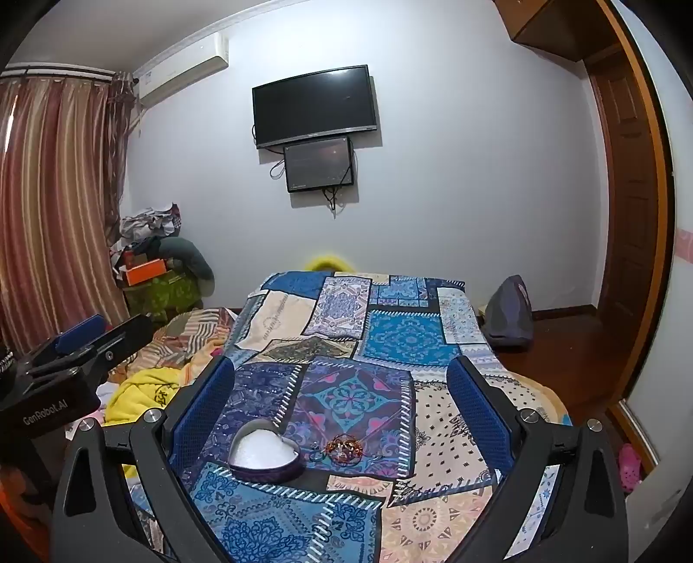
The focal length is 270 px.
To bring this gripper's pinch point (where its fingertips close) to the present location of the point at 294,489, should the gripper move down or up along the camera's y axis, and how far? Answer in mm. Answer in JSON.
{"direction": "down", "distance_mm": 222}

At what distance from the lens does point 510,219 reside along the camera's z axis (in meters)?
1.37

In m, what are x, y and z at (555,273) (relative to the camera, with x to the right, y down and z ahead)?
(1.520, -0.095, 1.408)

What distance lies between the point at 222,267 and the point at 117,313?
2.952 ft

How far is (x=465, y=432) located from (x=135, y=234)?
202.3 centimetres

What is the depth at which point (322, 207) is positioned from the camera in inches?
61.50

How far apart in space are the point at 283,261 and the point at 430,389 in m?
1.44

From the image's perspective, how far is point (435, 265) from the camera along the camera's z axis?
1.56m

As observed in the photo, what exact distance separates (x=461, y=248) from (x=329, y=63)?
1429 millimetres

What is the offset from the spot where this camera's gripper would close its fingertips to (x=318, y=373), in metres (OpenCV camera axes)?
(-0.036, 0.123, 0.344)

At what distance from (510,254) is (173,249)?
2190 millimetres

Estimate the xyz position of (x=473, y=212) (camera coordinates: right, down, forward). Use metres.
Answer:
(0.809, -0.440, 1.409)

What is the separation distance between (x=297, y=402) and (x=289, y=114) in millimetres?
1526

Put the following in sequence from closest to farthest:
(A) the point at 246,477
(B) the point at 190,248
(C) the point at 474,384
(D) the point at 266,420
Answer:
(C) the point at 474,384
(A) the point at 246,477
(D) the point at 266,420
(B) the point at 190,248

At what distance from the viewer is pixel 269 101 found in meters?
1.30

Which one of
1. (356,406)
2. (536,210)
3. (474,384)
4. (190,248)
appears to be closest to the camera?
(474,384)

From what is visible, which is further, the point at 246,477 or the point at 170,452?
the point at 246,477

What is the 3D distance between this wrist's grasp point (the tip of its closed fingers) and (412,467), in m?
0.28

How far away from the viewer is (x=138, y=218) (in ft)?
4.77

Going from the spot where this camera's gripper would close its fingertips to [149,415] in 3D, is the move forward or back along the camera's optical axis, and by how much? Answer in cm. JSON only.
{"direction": "back", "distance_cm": 6.1}

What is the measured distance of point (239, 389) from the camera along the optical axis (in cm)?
45.3

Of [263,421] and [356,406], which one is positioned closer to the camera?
[263,421]

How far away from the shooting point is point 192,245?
163.4 cm

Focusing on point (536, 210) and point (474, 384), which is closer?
point (474, 384)

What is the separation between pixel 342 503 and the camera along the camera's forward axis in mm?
239

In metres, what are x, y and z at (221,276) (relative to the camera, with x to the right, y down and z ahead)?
(-0.846, -0.074, 1.830)

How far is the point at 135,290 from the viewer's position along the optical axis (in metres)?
1.43
